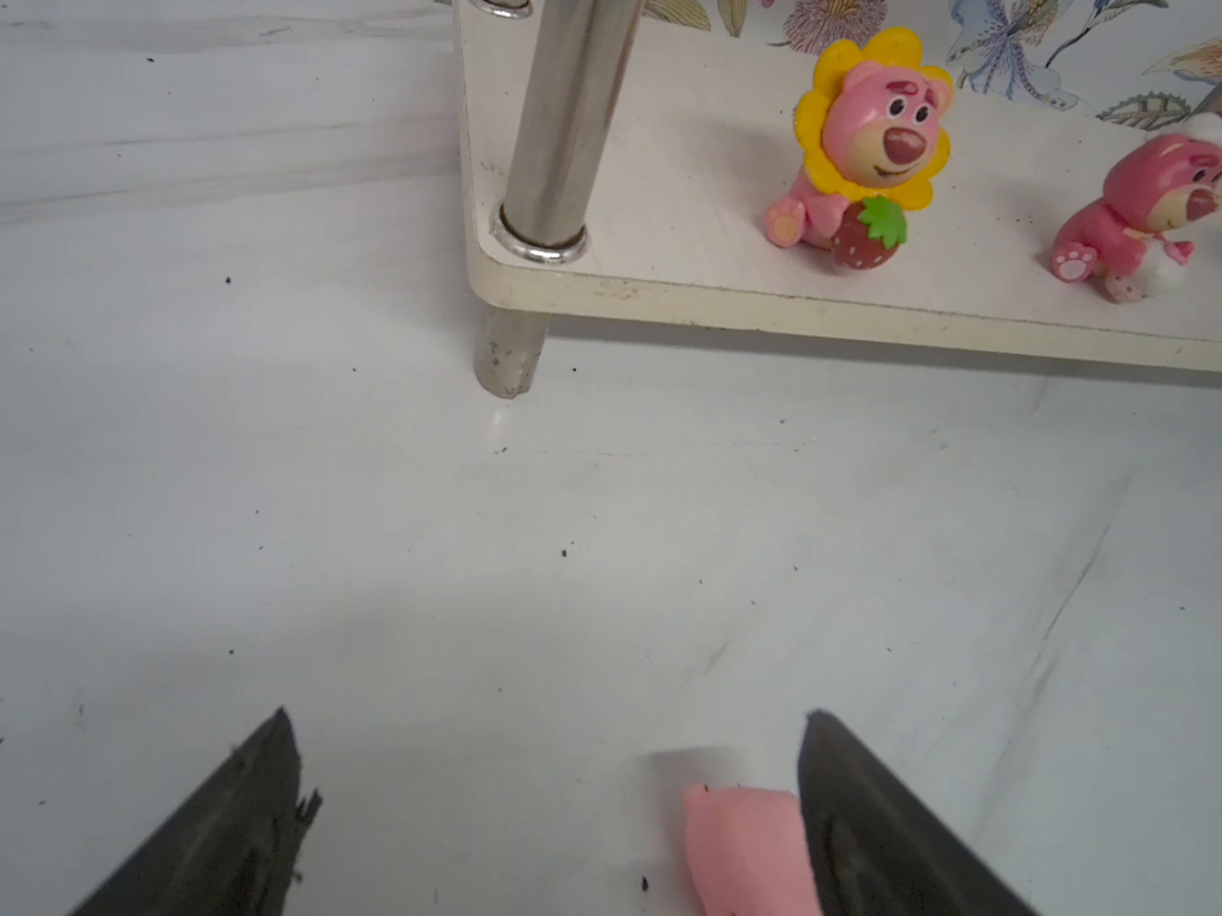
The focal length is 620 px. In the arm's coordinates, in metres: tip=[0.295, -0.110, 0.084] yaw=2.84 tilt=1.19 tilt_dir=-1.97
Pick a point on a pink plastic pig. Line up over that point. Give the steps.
Pink plastic pig: pixel (741, 823)
Where the gripper would land: (471, 839)
Offset right in the picture ~ 0.060 m
Offset up in the picture ~ 0.001 m
Picture right, in the arm's axes = (cos(yaw), sin(yaw)) = (cos(2.84), sin(2.84)) = (-0.955, 0.297)
Picture up, in the arm's axes = (-sin(yaw), cos(yaw)) = (-0.297, -0.955)
Move = offset right * picture right + offset up * picture up = 0.060 * (-0.955, 0.297) + 0.001 * (-0.297, -0.955) = (-0.058, 0.017) m
Goal = tip + move = (0.295, -0.110) + (-0.058, 0.017) = (0.237, -0.093) m
Distance to move = sqrt((-0.058)**2 + 0.017**2) = 0.060 m
Lined up to begin with (within 0.02 m)? 0.060 >= 0.02, so no
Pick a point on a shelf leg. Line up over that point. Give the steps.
Shelf leg: pixel (514, 332)
Where the gripper would land: (471, 839)
Offset right in the picture ~ 0.000 m
Offset up in the picture ~ 0.131 m
Picture right, in the arm's axes = (cos(yaw), sin(yaw)) = (cos(2.84), sin(2.84)) = (-0.955, 0.297)
Picture up, in the arm's axes = (-sin(yaw), cos(yaw)) = (-0.297, -0.955)
Move = offset right * picture right + offset up * picture up = 0.000 * (-0.955, 0.297) + 0.131 * (-0.297, -0.955) = (-0.039, -0.125) m
Goal = tip + move = (0.295, -0.110) + (-0.039, -0.125) = (0.256, -0.235) m
Distance to move = sqrt((-0.039)**2 + (-0.125)**2) = 0.131 m
Lined up to begin with (within 0.02 m)? 0.131 >= 0.02, so no
